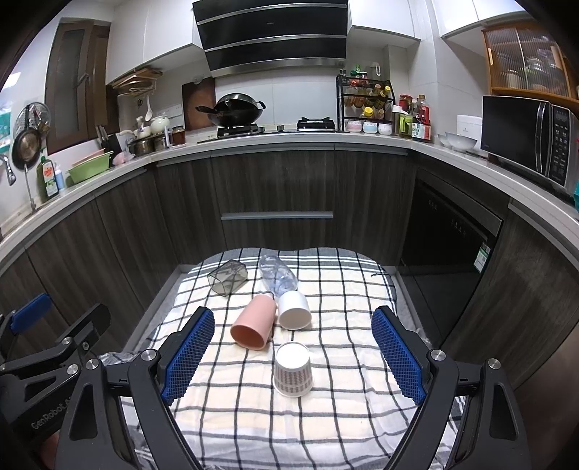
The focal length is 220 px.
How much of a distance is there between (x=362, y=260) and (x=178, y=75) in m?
1.80

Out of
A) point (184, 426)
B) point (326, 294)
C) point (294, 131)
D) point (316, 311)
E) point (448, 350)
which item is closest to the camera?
point (184, 426)

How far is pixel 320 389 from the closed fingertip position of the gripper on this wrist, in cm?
30.6

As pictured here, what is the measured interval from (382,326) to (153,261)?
1309mm

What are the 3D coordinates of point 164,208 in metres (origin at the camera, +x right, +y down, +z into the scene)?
(-0.766, -0.241, 1.164)

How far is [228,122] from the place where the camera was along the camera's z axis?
1098 millimetres

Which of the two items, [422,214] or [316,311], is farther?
[422,214]

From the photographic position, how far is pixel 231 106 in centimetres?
98.9

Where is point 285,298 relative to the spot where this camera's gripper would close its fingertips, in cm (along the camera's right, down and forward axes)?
(-1.7, 6.9, 34.2)

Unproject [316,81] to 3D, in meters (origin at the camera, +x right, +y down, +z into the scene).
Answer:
(0.158, -1.137, 1.194)

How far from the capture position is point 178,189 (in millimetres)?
1092

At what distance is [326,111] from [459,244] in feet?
4.00

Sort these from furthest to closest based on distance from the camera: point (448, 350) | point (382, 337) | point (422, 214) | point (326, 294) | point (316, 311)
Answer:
point (422, 214)
point (448, 350)
point (326, 294)
point (316, 311)
point (382, 337)

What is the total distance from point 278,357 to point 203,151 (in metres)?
1.02

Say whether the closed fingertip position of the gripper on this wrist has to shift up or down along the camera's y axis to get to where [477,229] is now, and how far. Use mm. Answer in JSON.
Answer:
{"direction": "up", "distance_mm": 95}

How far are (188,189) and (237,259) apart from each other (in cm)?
64.9

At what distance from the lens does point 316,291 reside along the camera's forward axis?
1.864 feet

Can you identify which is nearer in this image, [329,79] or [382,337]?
[382,337]

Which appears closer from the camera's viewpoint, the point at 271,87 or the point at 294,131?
the point at 294,131

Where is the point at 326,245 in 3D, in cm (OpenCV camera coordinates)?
(18.4, -1.8, 122.0)

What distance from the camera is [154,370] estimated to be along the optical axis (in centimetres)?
6.5

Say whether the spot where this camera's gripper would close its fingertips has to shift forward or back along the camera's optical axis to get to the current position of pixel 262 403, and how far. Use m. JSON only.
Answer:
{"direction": "forward", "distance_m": 0.190}

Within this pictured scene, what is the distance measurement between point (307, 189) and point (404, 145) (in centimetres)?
52.6

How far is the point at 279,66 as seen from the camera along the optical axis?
110.3 cm

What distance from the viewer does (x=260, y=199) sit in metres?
1.11

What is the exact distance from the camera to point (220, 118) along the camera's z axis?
1.05 metres

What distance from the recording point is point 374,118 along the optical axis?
1.11m
